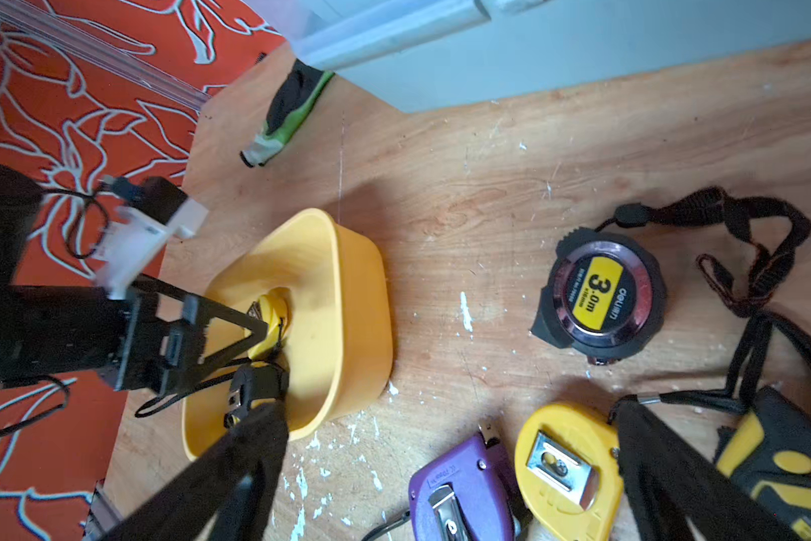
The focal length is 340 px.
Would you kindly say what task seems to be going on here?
Putting tape measures into a container
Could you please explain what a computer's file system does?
It organises how files are stored and found on a storage device.
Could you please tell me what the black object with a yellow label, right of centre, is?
A tape measure
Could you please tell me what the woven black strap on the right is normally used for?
Carrying or hanging something by hand
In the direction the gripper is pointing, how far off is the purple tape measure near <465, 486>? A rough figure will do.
Approximately 51 mm.
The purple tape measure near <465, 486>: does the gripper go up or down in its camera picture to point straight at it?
Looks like down.
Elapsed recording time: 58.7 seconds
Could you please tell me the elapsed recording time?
58.7 seconds
